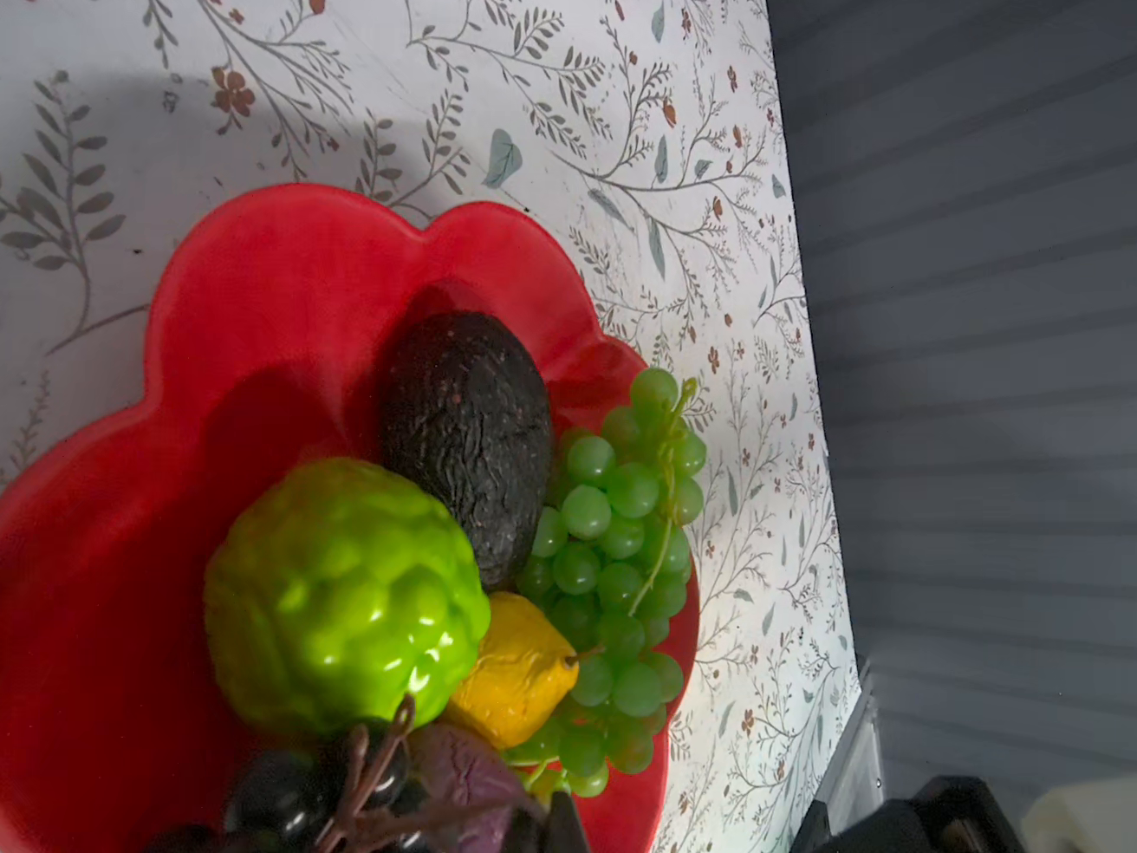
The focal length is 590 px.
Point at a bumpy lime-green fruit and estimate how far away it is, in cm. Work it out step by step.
Location: (345, 602)
Edges: (204, 612), (479, 578)
Size in the image = sqrt((479 - 204)^2 + (612 - 578)^2) = 277 px
Real size ≈ 6.7 cm
Depth = focal length * real size / size in the image = 590 * 6.7 / 277 = 14.3 cm
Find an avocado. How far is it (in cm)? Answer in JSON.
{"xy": [461, 386], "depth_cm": 17.4}
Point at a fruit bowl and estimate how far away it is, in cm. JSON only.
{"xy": [97, 746], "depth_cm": 12.1}
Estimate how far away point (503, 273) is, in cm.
20.6
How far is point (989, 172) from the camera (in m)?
0.495
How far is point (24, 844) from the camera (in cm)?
10.1
